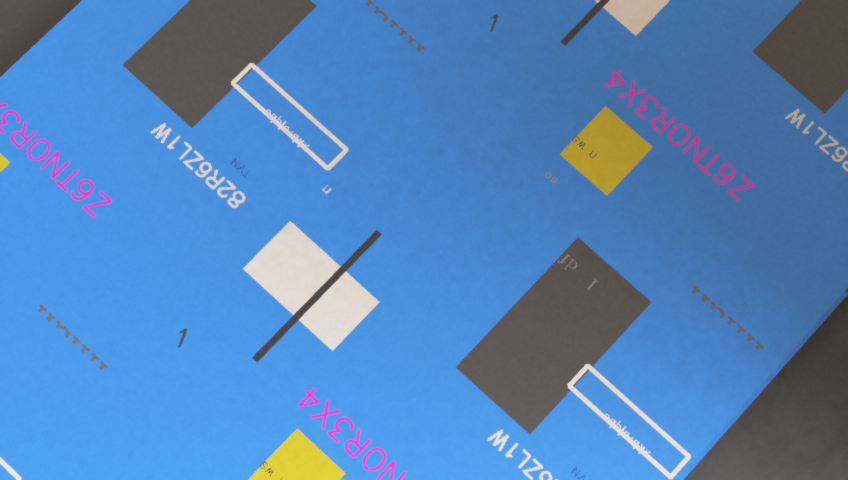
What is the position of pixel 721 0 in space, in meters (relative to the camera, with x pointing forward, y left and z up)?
(0.436, -0.062, 0.050)

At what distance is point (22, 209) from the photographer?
0.415 meters

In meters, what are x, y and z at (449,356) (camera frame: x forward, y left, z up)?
(0.412, -0.005, -0.023)

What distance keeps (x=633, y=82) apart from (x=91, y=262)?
0.116 meters

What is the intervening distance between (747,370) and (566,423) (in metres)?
0.038

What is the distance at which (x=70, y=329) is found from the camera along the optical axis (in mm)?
409

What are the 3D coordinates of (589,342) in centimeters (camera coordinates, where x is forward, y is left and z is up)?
(41.4, -3.3, -2.0)

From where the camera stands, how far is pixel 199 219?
1.368 ft

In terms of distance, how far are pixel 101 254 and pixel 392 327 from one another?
0.195 feet

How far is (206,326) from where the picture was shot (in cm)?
41.1

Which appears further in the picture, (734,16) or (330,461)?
(734,16)

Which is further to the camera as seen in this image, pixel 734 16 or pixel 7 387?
pixel 734 16

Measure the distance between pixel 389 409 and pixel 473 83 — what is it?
0.070 m

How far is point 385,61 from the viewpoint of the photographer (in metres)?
0.428

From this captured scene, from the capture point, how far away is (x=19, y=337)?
408mm

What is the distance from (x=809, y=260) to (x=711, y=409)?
1.47 inches

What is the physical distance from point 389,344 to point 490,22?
0.072 meters

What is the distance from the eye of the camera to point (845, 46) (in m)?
0.435

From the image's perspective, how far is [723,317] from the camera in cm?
41.7

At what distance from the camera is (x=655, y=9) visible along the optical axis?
435mm
